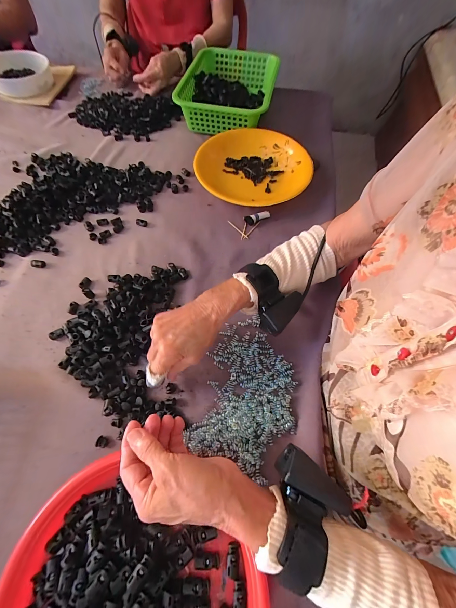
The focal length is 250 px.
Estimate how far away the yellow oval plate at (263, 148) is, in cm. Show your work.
Opposite edges: (192, 167), (314, 167)
Real span: about 26.5 cm
Span in pixels = 314 - 192 = 122 px
Depth = focal length * real span / span in pixels = 250 * 26.5 / 122 = 54.3 cm
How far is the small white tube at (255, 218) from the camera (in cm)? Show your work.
Opposite edges: (244, 222), (270, 215)
Real span: about 5.3 cm
Span in pixels = sqrt((270 - 244)^2 + (222 - 215)^2) = 27 px
Depth = focal length * real span / span in pixels = 250 * 5.3 / 27 = 49.1 cm
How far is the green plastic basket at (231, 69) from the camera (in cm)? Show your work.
Opposite edges: (173, 91), (273, 91)
Real span: about 25.9 cm
Span in pixels = 273 - 173 = 100 px
Depth = focal length * real span / span in pixels = 250 * 25.9 / 100 = 64.8 cm
